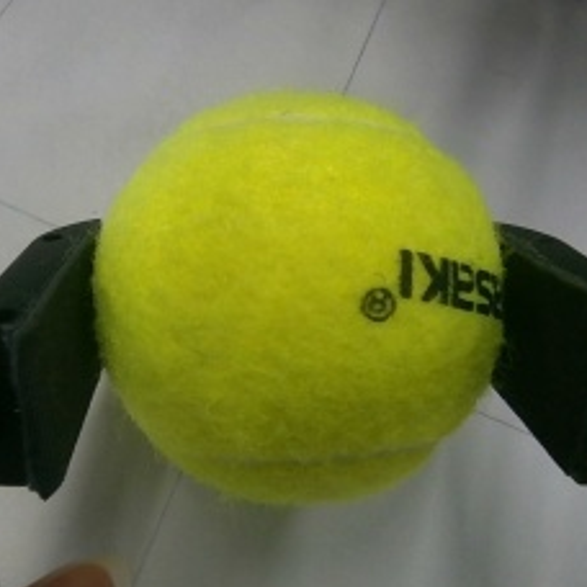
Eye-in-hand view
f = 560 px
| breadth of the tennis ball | 55 millimeters. |
